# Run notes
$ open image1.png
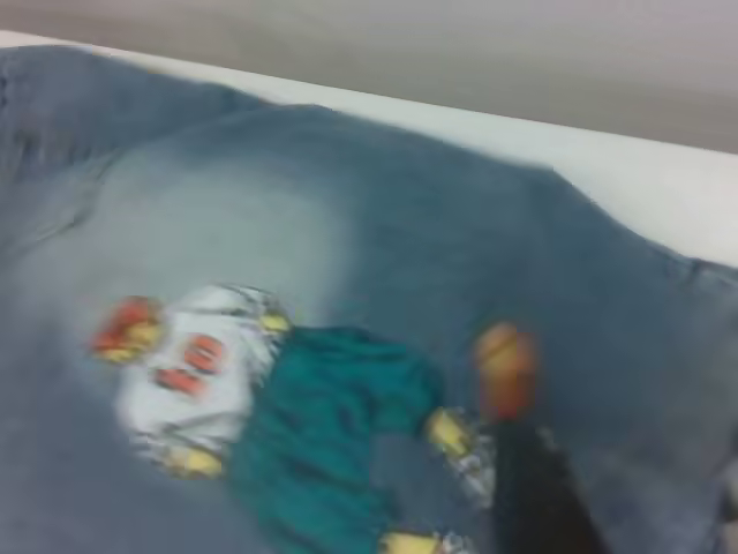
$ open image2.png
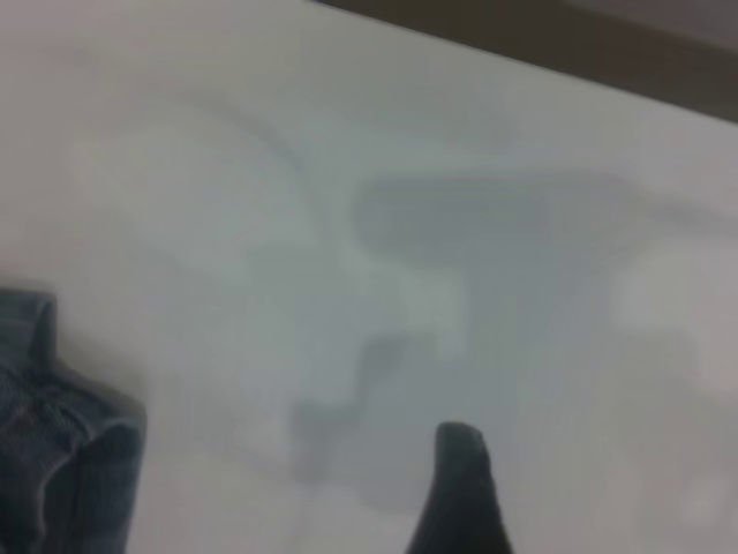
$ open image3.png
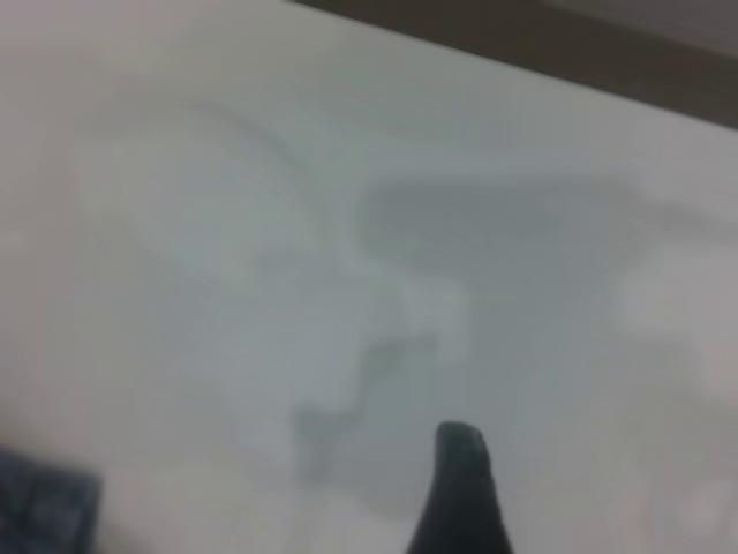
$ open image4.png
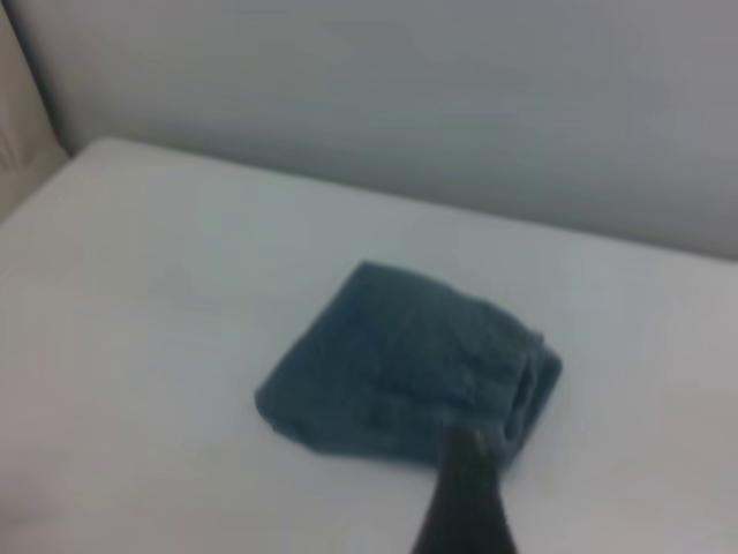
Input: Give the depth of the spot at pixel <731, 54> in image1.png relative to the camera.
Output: 12.0 in.
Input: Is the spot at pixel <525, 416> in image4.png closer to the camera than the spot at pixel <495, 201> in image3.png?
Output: No.
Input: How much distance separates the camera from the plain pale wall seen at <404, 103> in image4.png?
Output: 36.7 in.
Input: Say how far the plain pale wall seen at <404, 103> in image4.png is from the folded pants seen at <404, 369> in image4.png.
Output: 16.1 in.
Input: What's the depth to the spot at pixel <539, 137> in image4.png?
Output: 34.9 in.
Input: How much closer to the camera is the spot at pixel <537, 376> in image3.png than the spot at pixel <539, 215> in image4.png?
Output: 28.0 in.
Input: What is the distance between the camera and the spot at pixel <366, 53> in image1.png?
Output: 16.8 in.
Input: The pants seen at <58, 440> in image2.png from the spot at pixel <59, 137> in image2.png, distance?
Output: 4.1 in.
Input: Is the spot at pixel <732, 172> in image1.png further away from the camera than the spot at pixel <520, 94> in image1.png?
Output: No.
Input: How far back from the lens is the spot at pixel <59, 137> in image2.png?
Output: 9.7 in.
